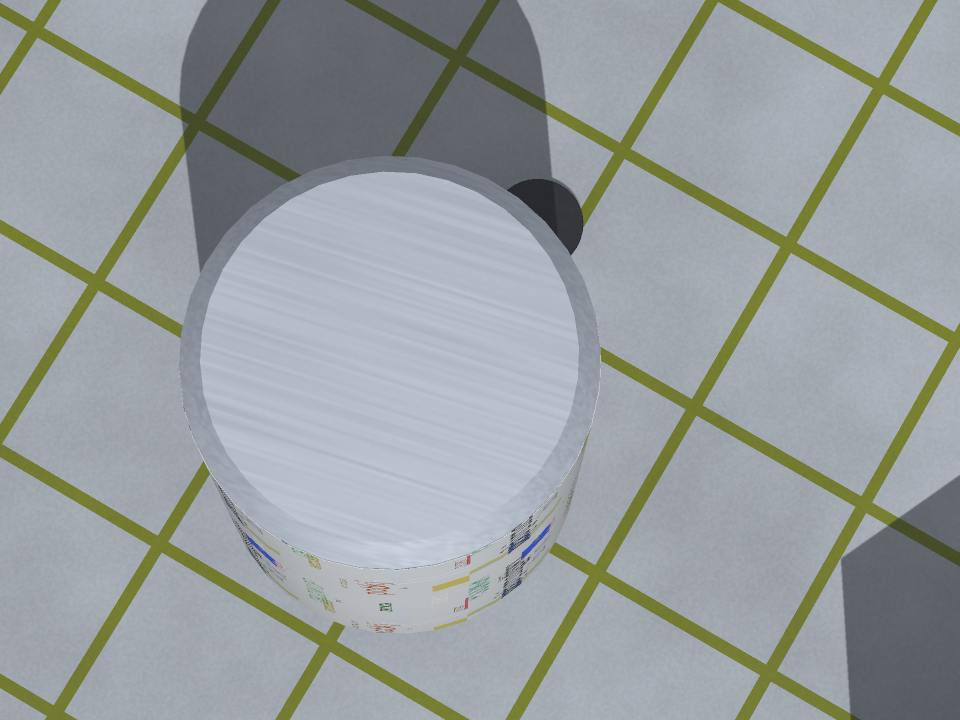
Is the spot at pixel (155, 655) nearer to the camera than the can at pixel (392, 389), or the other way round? The can at pixel (392, 389) is closer to the camera.
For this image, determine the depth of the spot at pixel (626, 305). 0.630 m.
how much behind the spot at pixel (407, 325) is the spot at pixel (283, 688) Looks like 0.097 m.
